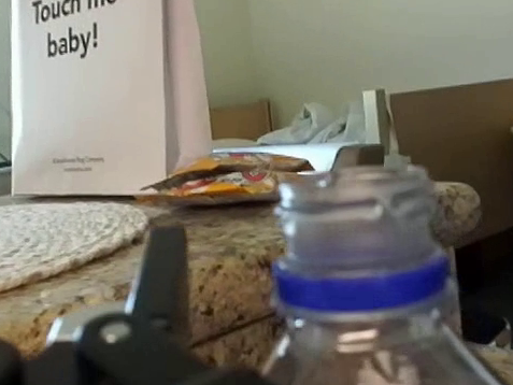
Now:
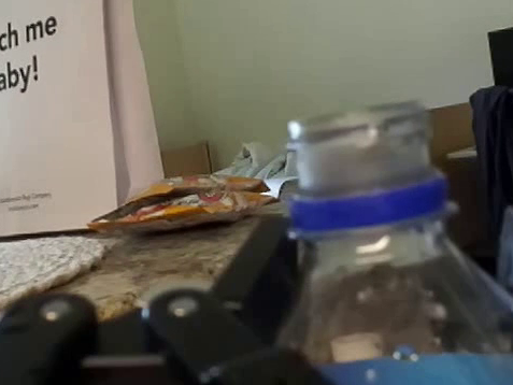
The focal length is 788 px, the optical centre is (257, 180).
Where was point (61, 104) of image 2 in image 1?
[118, 73]
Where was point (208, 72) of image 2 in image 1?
[273, 30]
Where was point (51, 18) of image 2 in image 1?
out of view
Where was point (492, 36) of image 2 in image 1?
out of view
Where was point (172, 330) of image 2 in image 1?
on the gripper
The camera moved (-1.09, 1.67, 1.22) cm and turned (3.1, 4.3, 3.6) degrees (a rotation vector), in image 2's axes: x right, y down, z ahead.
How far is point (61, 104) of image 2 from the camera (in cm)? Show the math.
Match in image 1: (118, 73)
Lens distortion: small
With the camera's turn undone = (118, 73) rotated by (-3.1, -4.3, -3.6) degrees = (52, 126)
Disparity in y = 126 − 104 = 22 px
Pixels from centre = 126 − 180 = -54 px
Depth = (focal length × move down − pixels from centre × move ahead) ÷ disparity = (788 × 1.67 − (-54) × 1.22) ÷ 22 = (1315.96 − (-65.88)) ÷ 22 = 1381.84 ÷ 22 = 62.8 cm
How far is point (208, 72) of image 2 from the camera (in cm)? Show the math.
Match in image 1: (273, 30)
Lens distortion: small
With the camera's turn undone = (273, 30) rotated by (-3.1, -4.3, -3.6) degrees = (206, 75)
Disparity in y = 75 − 72 = 3 px, too small to triangulate
Depth ≈ 529.7 cm
